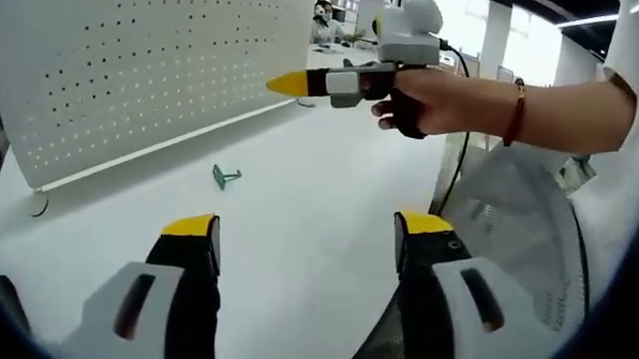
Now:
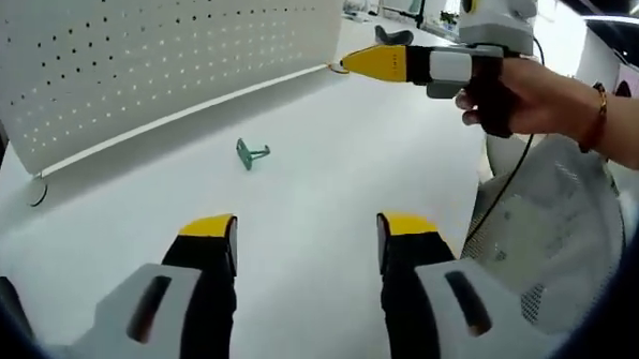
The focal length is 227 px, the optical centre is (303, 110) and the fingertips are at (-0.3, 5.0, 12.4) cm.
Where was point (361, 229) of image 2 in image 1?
[335, 240]
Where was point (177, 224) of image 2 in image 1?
[161, 227]
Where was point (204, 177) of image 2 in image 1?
[187, 195]
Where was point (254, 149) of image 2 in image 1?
[227, 173]
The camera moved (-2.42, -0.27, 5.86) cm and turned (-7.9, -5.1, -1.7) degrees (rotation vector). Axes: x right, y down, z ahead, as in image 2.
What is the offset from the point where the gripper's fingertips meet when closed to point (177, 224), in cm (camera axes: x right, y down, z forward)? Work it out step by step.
Match in image 1: (161, 227)
Lens distortion: too large to triangulate
Depth by eye ≈ 18.3 cm
Right of the camera ≈ -12.8 cm
Down from the camera ≈ 11.5 cm
From the fingertips = (right, down, depth) − fingertips = (-12.8, 11.5, 18.3) − (-0.3, 5.0, 12.4) = (-12.5, 6.5, 5.9) cm
Between the fingers? no
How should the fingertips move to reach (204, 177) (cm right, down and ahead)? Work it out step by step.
Match in image 1: (187, 195)
Lens distortion: too large to triangulate
Depth by eye ≈ 24.2 cm
Right of the camera ≈ -11.7 cm
Down from the camera ≈ 7.9 cm
From the fingertips = (right, down, depth) − fingertips = (-11.7, 7.9, 24.2) − (-0.3, 5.0, 12.4) = (-11.4, 2.9, 11.8) cm
Between the fingers? no
